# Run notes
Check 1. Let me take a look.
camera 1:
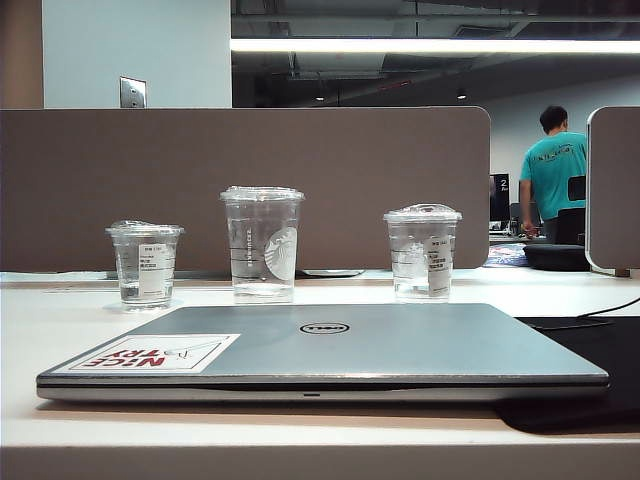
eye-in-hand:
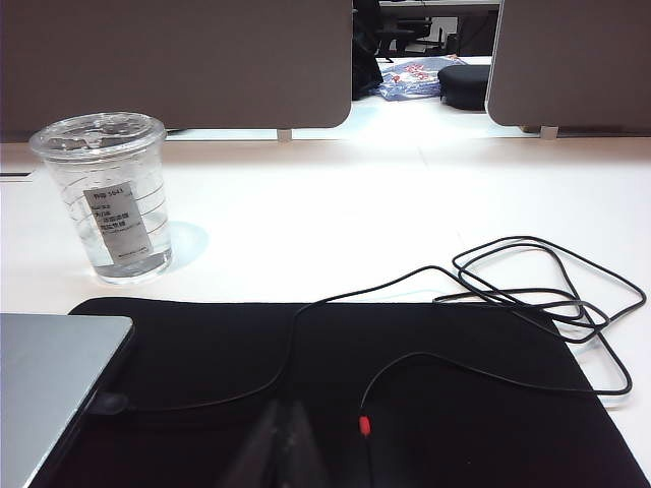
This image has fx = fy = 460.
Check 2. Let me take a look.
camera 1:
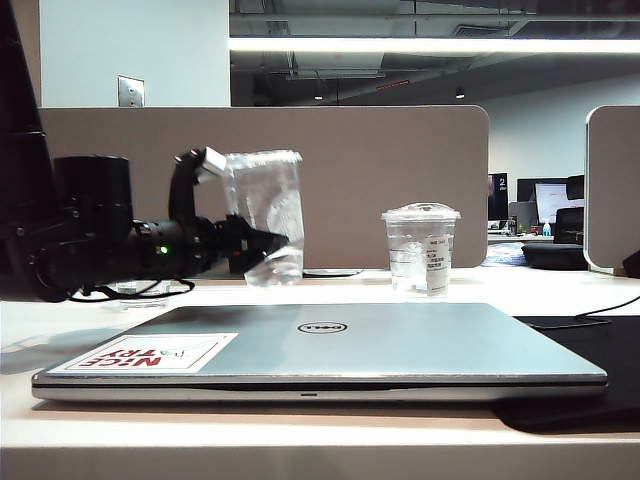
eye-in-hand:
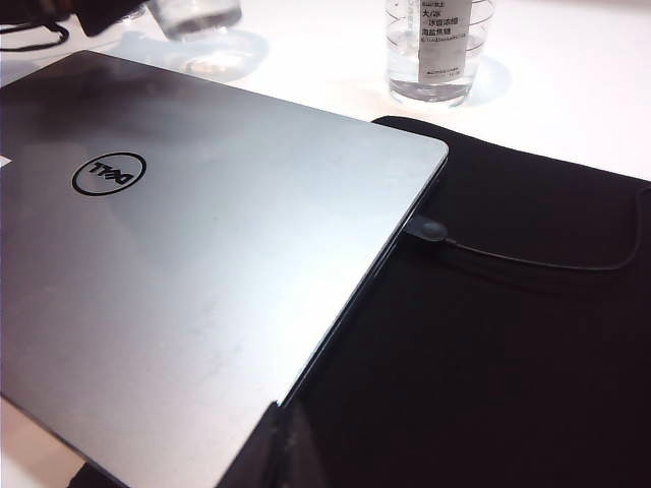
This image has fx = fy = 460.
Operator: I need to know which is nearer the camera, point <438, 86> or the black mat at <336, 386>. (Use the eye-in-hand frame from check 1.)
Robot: The black mat at <336, 386> is the nearer one.
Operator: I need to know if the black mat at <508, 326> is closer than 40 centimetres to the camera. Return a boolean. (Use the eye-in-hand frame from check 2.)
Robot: true
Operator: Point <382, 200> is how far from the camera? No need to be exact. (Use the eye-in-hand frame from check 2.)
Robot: The camera is 24 centimetres from point <382, 200>.
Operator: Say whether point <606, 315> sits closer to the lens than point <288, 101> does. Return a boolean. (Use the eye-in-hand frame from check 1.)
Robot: true
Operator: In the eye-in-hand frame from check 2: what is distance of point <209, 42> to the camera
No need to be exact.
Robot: 45 centimetres, roughly.
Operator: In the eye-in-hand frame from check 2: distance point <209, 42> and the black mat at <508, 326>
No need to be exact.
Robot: About 39 centimetres.
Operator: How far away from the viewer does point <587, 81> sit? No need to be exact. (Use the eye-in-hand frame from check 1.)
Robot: About 65 centimetres.
